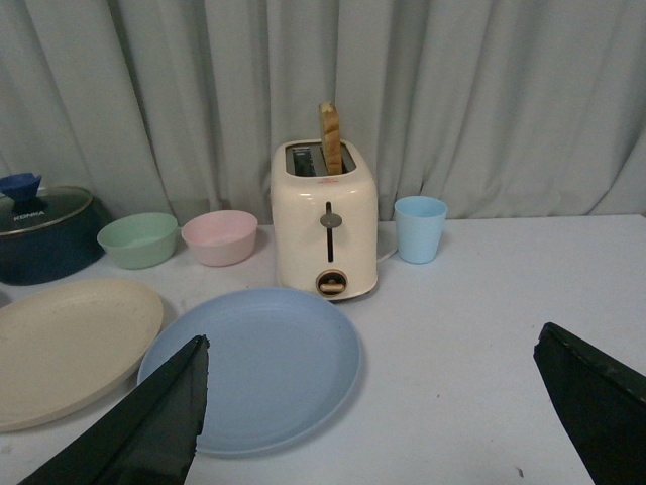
[INFO] the beige plate at (64,347) distance to camera: 46.1 cm
[INFO] depth to the spot at pixel (572,209): 71.3 cm
[INFO] camera-to-blue plate at (264,367) distance: 43.2 cm
[INFO] nearer item, the spot at pixel (520,80) vs the spot at pixel (88,375): the spot at pixel (88,375)
[INFO] real distance the blue plate at (264,367) to the spot at pixel (383,206): 36.8 cm
[INFO] distance the spot at pixel (520,80) to the beige plate at (64,347): 69.6 cm
[INFO] d_depth(the spot at pixel (324,113), the spot at pixel (268,379)): 8.1 cm
